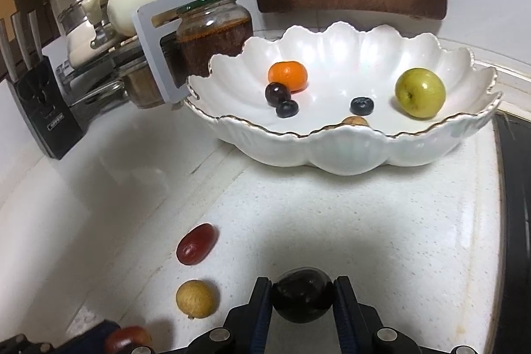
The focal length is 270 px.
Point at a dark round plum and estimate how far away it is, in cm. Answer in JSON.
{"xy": [303, 301], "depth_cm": 10.8}
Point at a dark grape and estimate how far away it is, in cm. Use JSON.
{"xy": [277, 93], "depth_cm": 25.7}
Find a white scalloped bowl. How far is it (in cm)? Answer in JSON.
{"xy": [342, 159], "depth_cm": 14.9}
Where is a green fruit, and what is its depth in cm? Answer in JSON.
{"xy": [420, 92], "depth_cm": 19.9}
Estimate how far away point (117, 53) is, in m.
0.279
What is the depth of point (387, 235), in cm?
16.1
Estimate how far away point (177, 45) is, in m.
0.297
